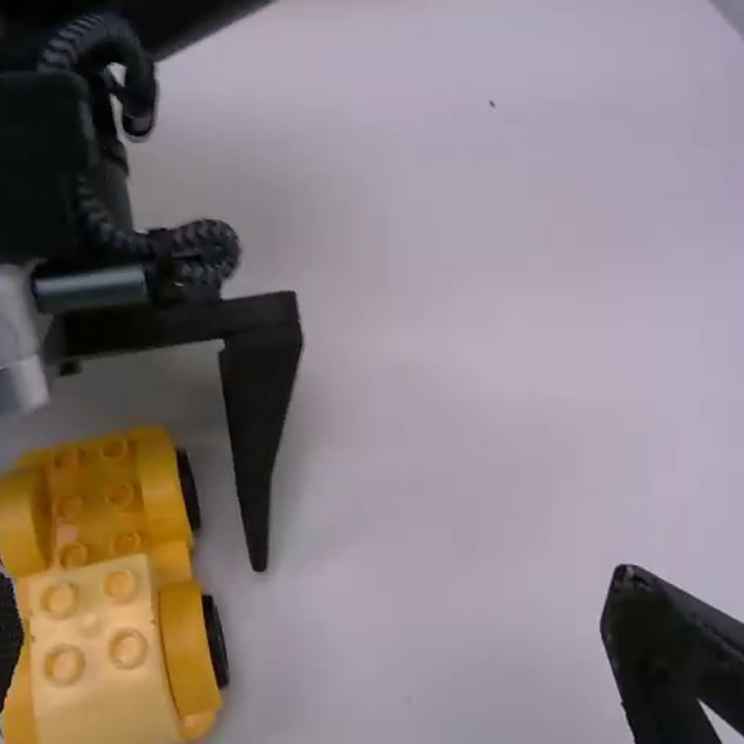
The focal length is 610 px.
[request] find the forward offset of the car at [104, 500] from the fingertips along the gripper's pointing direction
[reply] Around 8.4 cm forward.
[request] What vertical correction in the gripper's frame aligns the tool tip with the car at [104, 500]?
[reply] The gripper should go 4.4 cm down.
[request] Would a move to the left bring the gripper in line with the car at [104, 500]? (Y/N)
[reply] Y
